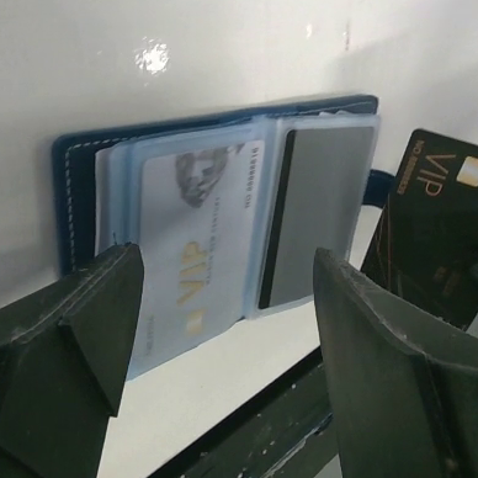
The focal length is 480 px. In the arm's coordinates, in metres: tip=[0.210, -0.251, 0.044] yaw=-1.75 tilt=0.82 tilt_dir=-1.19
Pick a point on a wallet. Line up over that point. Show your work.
Wallet: at (228, 198)
Where the gripper would land: (166, 212)
Gap right in the image ≈ 0.028 m
Gap up in the image ≈ -0.005 m (measured in the arm's xy plane; from this camera angle, the point appears above the landing spot)
Image right, in the arm's axes = (cos(yaw), sin(yaw)) = (cos(-1.75), sin(-1.75)) = (-0.178, -0.984)
Image up, in the arm's axes = (-sin(yaw), cos(yaw)) = (0.984, -0.178)
Move = gap right · image right + gap up · image up = 0.028 · (-0.178, -0.984) + (-0.005) · (0.984, -0.178) = (-0.010, -0.027) m
Target = tip + move = (0.210, -0.251) + (-0.010, -0.027) = (0.200, -0.278) m
Distance to move = √((-0.010)² + (-0.027)²) = 0.029 m
Lined up already (within 0.02 m)? 0.029 ≥ 0.02, so no
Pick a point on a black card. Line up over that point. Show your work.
Black card: at (466, 201)
Where the gripper would land: (166, 212)
Gap right in the image ≈ 0.098 m
Gap up in the image ≈ -0.006 m (measured in the arm's xy plane; from this camera angle, the point appears above the landing spot)
Image right, in the arm's axes = (cos(yaw), sin(yaw)) = (cos(-1.75), sin(-1.75)) = (-0.178, -0.984)
Image up, in the arm's axes = (-sin(yaw), cos(yaw)) = (0.984, -0.178)
Move = gap right · image right + gap up · image up = 0.098 · (-0.178, -0.984) + (-0.006) · (0.984, -0.178) = (-0.023, -0.095) m
Target = tip + move = (0.210, -0.251) + (-0.023, -0.095) = (0.187, -0.346) m
Distance to move = √((-0.023)² + (-0.095)²) = 0.098 m
Lined up already (within 0.02 m)? 0.098 ≥ 0.02, so no
